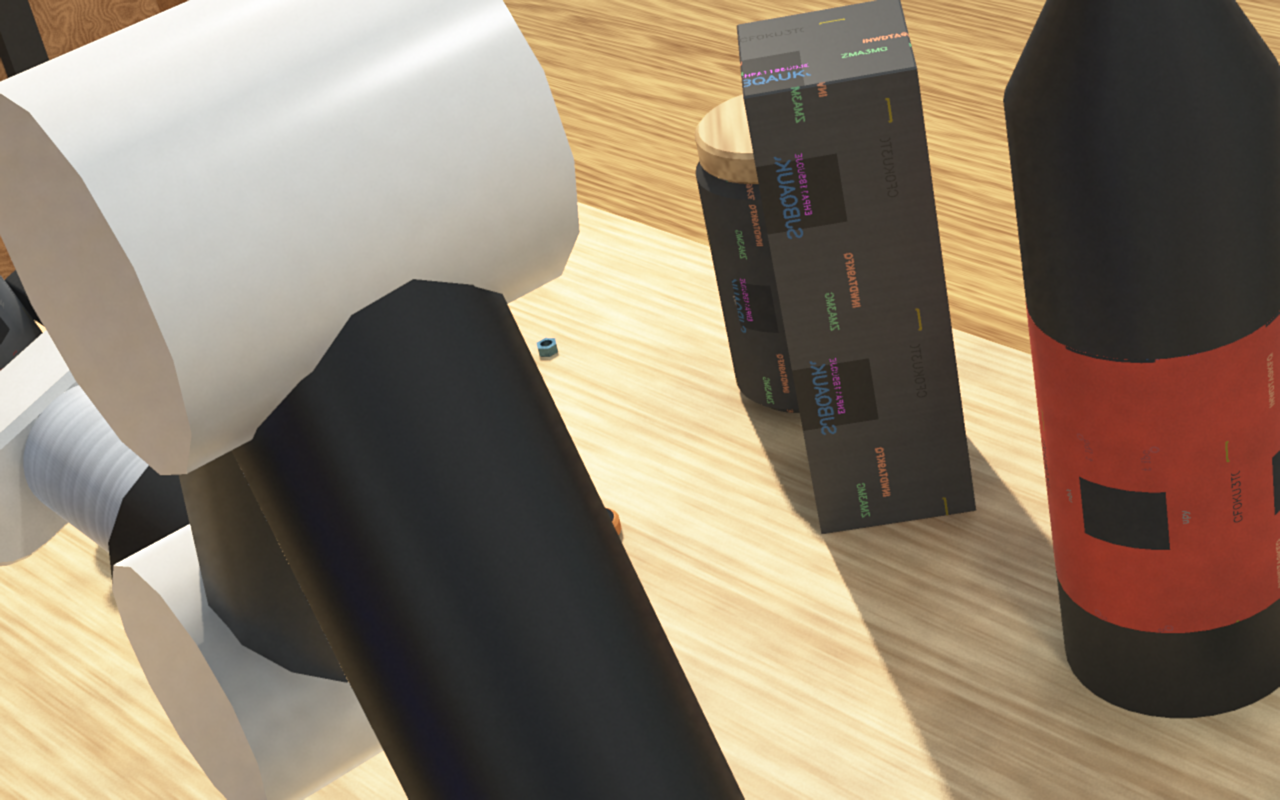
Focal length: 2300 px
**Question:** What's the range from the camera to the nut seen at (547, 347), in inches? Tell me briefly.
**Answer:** It's 44.3 inches away.

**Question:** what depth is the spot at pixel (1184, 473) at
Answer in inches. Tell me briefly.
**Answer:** It's roughly 30.4 inches from the lens.

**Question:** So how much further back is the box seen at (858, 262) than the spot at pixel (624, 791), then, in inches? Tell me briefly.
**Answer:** About 15.6 inches further away.

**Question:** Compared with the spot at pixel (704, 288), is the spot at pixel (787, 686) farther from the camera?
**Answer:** no

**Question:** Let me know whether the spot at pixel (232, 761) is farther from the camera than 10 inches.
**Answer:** yes

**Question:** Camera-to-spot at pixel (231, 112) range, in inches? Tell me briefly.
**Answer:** That's 18.1 inches.

